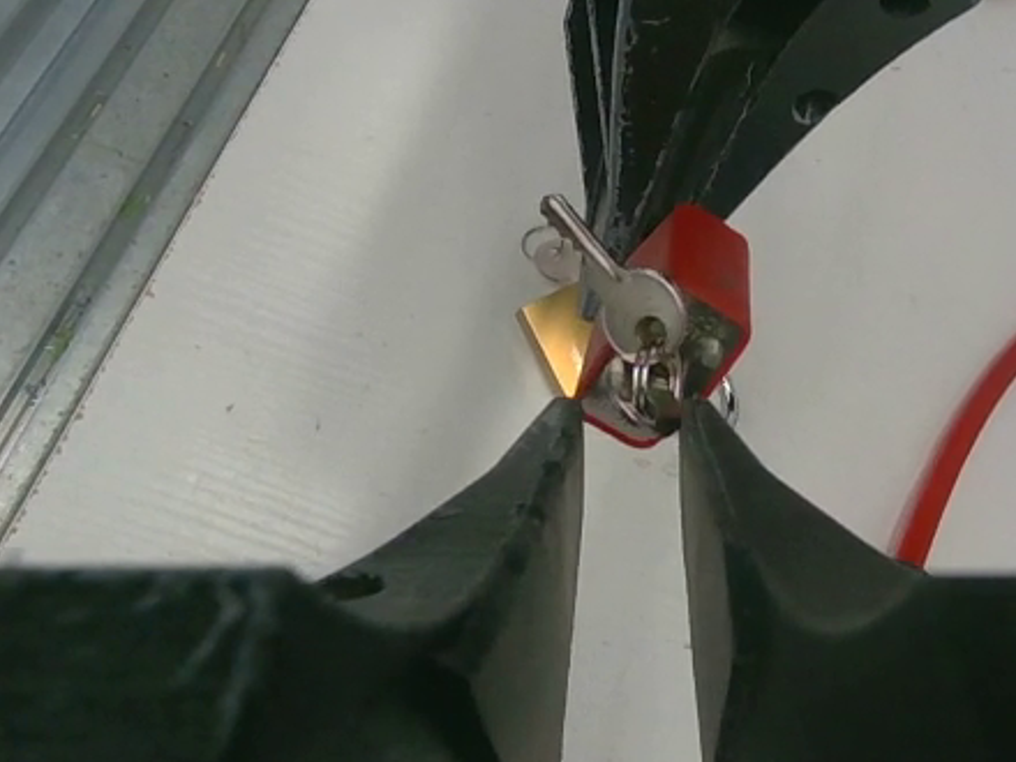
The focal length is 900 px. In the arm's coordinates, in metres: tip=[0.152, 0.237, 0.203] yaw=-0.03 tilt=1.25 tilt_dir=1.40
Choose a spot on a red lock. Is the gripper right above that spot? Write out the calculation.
Red lock: at (696, 250)
Where the gripper would land: (632, 420)
Gap right in the image ≈ 0.010 m
Gap up in the image ≈ 0.030 m
Image right, in the arm's axes = (cos(yaw), sin(yaw)) = (cos(-0.03), sin(-0.03)) = (1.000, -0.030)
Image up, in the arm's axes = (-sin(yaw), cos(yaw)) = (0.030, 1.000)
Move = gap right × image right + gap up × image up = 0.010 × (1.000, -0.030) + 0.030 × (0.030, 1.000) = (0.011, 0.030) m
Target = tip + move = (0.152, 0.237) + (0.011, 0.030) = (0.163, 0.267) m
Length of the move = √(0.011² + 0.030²) = 0.032 m
Lined up (within 0.02 m)? 0.032 ≥ 0.02, so no
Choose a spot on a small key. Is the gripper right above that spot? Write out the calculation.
Small key: at (645, 317)
Where the gripper would land: (632, 420)
Gap right in the image ≈ -0.001 m
Gap up in the image ≈ 0.015 m
Image right, in the arm's axes = (cos(yaw), sin(yaw)) = (cos(-0.03), sin(-0.03)) = (1.000, -0.030)
Image up, in the arm's axes = (-sin(yaw), cos(yaw)) = (0.030, 1.000)
Move = gap right × image right + gap up × image up = -0.001 × (1.000, -0.030) + 0.015 × (0.030, 1.000) = (-0.001, 0.015) m
Target = tip + move = (0.152, 0.237) + (-0.001, 0.015) = (0.151, 0.252) m
Length of the move = √((-0.001)² + 0.015²) = 0.015 m
Lined up (within 0.02 m)? 0.015 < 0.02, so yes
